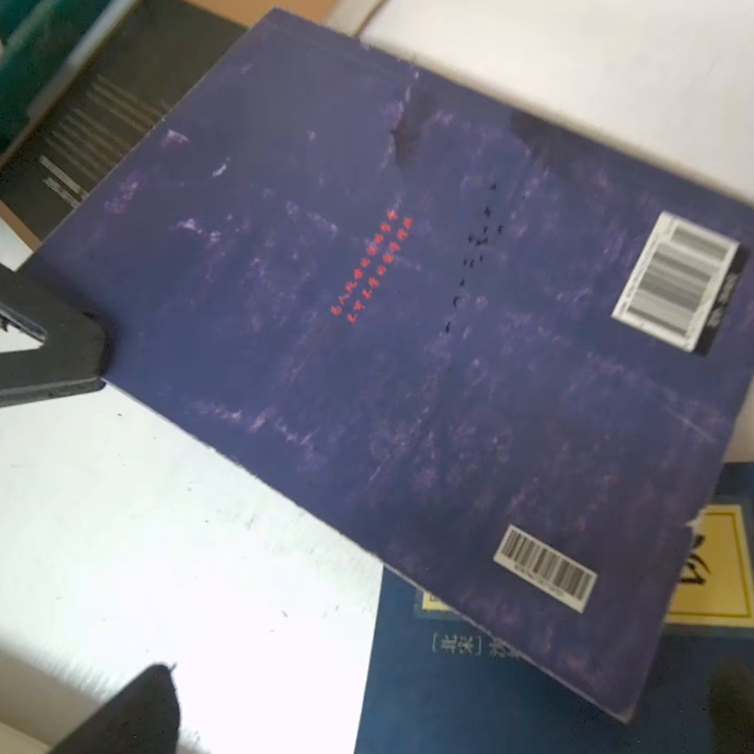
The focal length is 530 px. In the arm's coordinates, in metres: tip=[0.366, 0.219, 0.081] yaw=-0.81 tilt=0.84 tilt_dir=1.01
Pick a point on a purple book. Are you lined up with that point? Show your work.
Purple book: pixel (439, 344)
Going straight down, the gripper lands at: (482, 668)
Gap right in the image ≈ -0.009 m
Gap up in the image ≈ 0.085 m
Image right, in the arm's axes = (cos(yaw), sin(yaw)) = (cos(-0.81), sin(-0.81)) = (0.689, -0.724)
Image up, in the arm's axes = (-sin(yaw), cos(yaw)) = (0.724, 0.689)
Move = gap right · image right + gap up · image up = -0.009 · (0.689, -0.724) + 0.085 · (0.724, 0.689) = (0.055, 0.065) m
New position = tip + move = (0.366, 0.219) + (0.055, 0.065) = (0.421, 0.284) m
Distance to move = √(0.055² + 0.065²) = 0.085 m
Lined up (within 0.02 m)? 0.085 ≥ 0.02, so no
